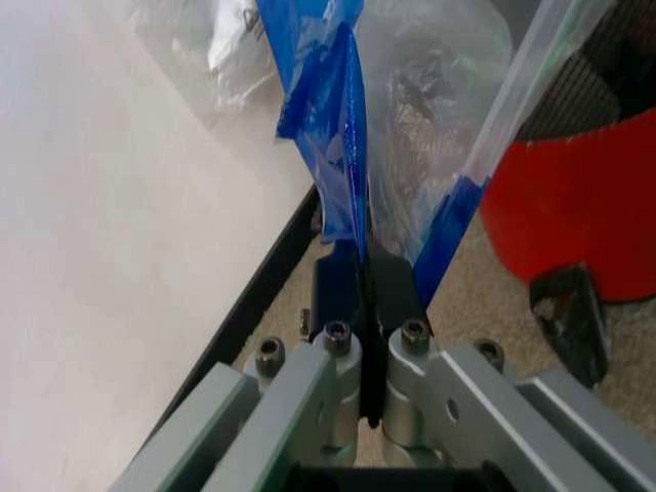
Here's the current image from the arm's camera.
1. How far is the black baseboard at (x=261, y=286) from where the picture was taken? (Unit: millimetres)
530
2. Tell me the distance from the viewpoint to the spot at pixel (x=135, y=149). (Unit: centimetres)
40.9
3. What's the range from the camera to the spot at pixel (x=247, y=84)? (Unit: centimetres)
39.9
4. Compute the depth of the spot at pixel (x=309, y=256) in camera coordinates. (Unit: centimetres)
53.6
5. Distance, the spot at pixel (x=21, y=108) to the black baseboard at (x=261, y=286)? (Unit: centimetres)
32.6
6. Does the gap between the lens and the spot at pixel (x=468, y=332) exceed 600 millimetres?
No
